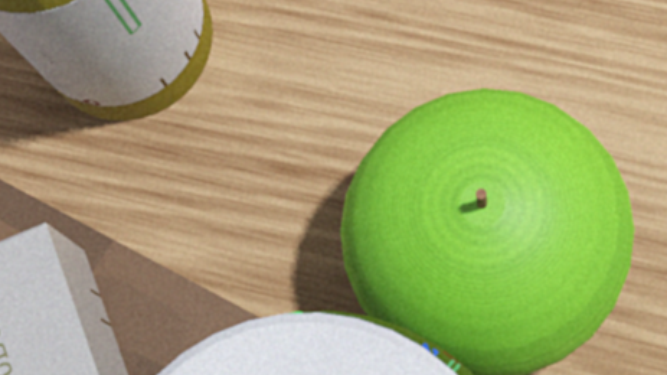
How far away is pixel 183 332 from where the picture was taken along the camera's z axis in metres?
0.432

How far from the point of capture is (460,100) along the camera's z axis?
0.382 meters

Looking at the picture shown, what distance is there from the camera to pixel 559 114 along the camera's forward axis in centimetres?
38.2

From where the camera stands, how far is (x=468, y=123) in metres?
0.373

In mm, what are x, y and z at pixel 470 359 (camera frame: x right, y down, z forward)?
(32, 41, 375)

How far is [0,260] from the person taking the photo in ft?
1.322

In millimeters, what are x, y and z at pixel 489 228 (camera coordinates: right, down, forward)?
(35, 9, 362)

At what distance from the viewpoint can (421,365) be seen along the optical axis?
11.03 inches

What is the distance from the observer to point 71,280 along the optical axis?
0.407m

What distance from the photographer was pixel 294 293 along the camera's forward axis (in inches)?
16.98

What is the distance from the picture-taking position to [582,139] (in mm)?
378

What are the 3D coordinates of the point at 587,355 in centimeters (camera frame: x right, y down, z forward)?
(6.7, 4.4, 41.8)
